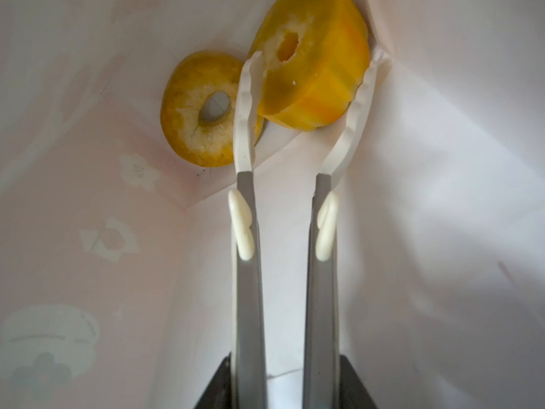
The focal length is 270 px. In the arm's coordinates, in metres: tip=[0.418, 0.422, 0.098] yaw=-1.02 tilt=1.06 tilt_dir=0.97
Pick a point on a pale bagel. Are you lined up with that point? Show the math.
Pale bagel: at (198, 116)
Spot straight below the gripper: (280, 368)
Gap right in the picture ≈ -0.086 m
Gap up in the picture ≈ 0.166 m
Picture right, in the arm's axes = (cos(yaw), sin(yaw)) = (cos(-1.02), sin(-1.02)) = (0.523, -0.852)
Picture up, in the arm's axes = (-sin(yaw), cos(yaw)) = (0.852, 0.523)
Move = gap right * picture right + gap up * picture up = -0.086 * (0.523, -0.852) + 0.166 * (0.852, 0.523) = (0.096, 0.160) m
Target = tip + move = (0.418, 0.422) + (0.096, 0.160) = (0.514, 0.582) m
Distance to move = sqrt(0.096^2 + 0.160^2) = 0.187 m
Lined up (within 0.02 m)? 0.187 >= 0.02, so no
